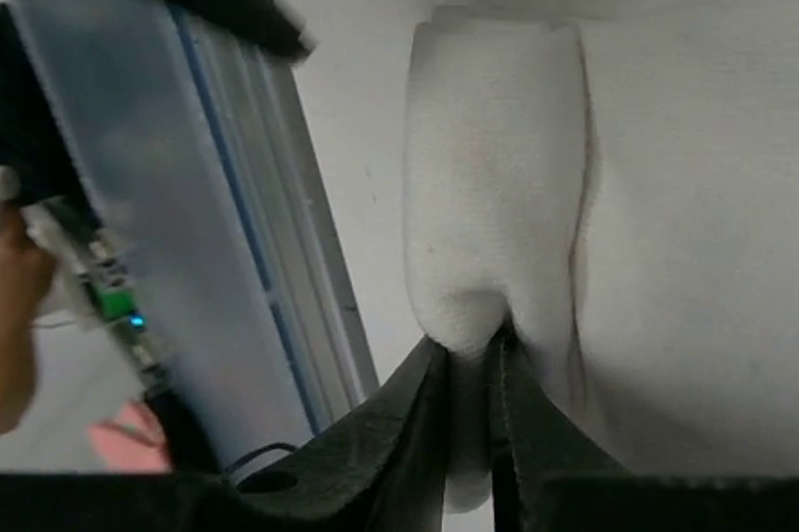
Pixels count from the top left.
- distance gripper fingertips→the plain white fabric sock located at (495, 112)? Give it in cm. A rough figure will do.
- I estimate 5 cm.
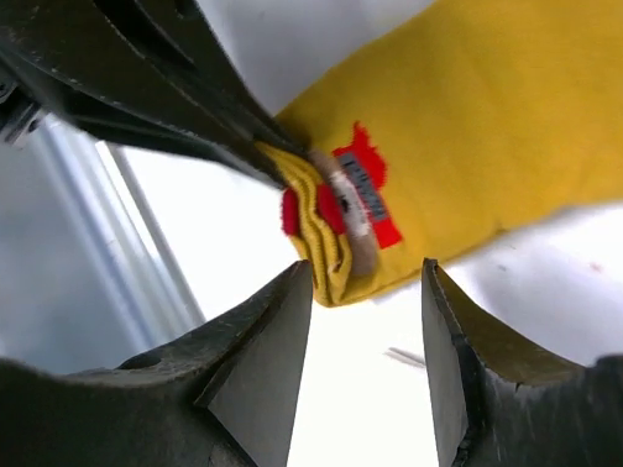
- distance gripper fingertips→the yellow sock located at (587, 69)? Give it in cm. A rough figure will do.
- I estimate 9 cm.
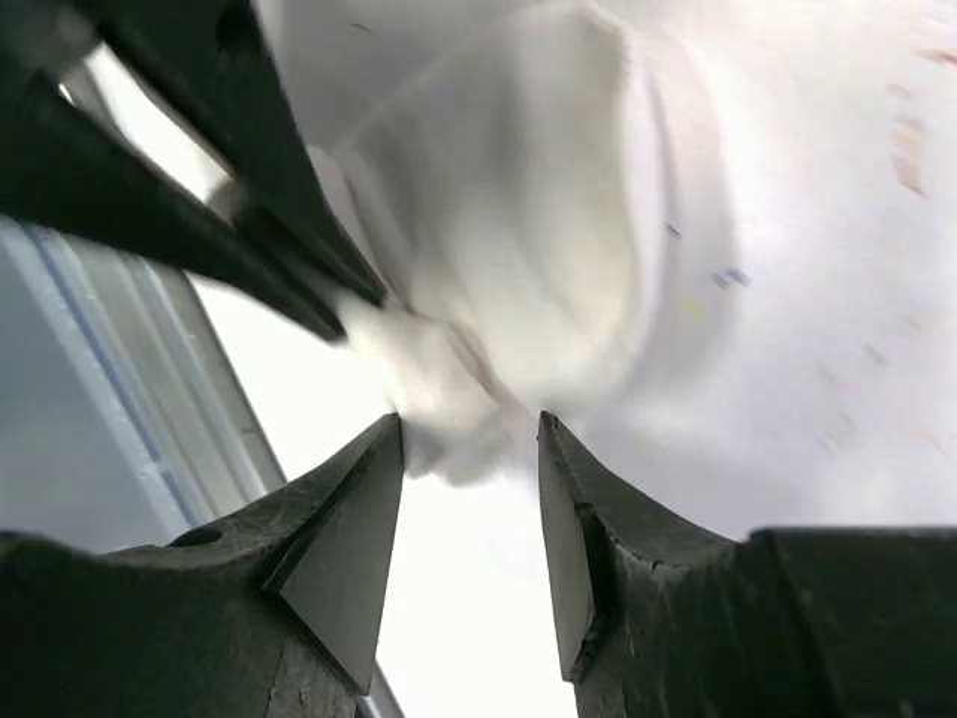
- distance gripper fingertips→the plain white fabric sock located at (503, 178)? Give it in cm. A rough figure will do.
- I estimate 6 cm.
